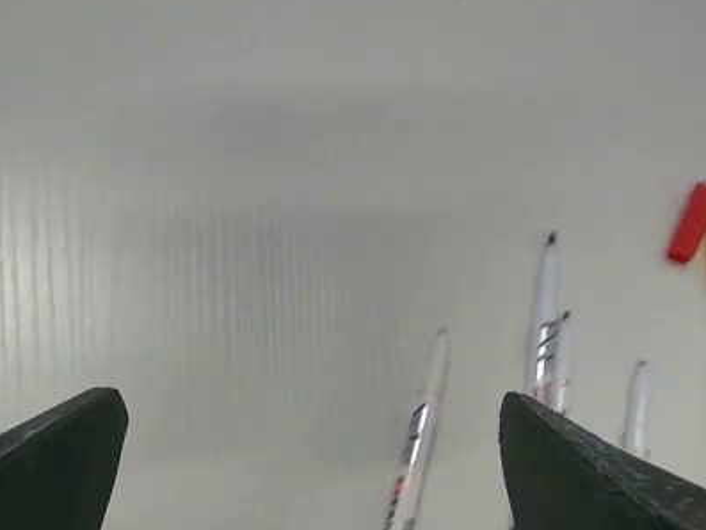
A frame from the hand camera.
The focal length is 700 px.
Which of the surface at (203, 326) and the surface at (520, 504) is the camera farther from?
The surface at (203, 326)

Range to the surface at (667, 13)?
37.6 centimetres

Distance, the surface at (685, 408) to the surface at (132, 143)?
26.2 centimetres

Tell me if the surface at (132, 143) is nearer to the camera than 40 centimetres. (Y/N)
Y

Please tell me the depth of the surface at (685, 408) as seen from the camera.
30.5 centimetres

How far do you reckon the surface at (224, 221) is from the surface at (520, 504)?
18.5 centimetres

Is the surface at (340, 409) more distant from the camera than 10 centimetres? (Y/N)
Y

